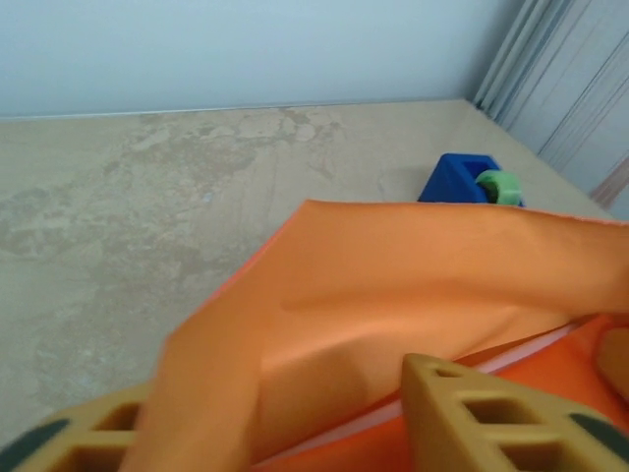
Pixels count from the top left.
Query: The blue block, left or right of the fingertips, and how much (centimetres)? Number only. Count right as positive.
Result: 13
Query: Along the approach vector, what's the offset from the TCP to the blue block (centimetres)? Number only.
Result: 28
